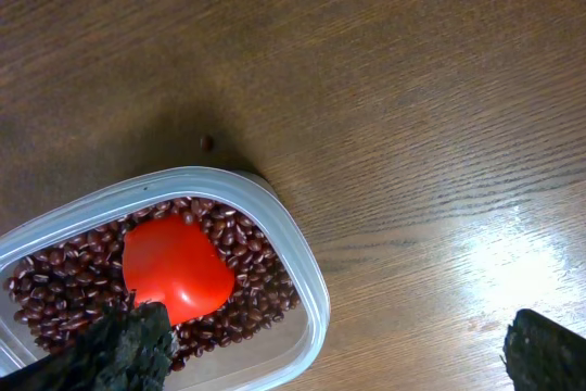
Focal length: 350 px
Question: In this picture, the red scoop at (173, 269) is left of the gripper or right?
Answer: left

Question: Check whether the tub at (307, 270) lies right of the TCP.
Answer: No

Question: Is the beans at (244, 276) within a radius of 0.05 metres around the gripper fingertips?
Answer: No

